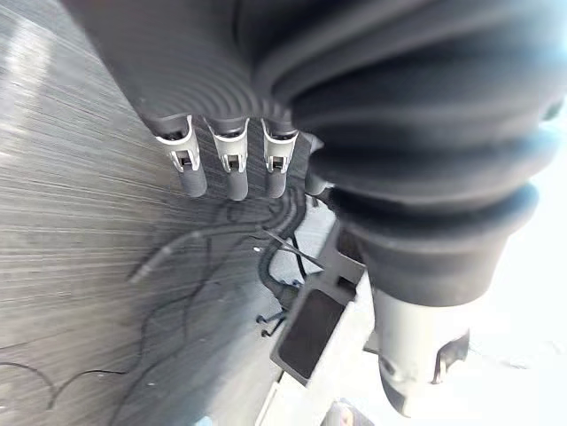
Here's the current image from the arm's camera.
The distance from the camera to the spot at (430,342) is 83 millimetres.
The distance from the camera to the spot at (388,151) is 53 millimetres.
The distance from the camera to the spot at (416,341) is 85 millimetres.
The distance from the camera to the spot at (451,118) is 47 millimetres.
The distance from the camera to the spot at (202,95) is 79 millimetres.
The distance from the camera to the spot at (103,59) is 79 millimetres.
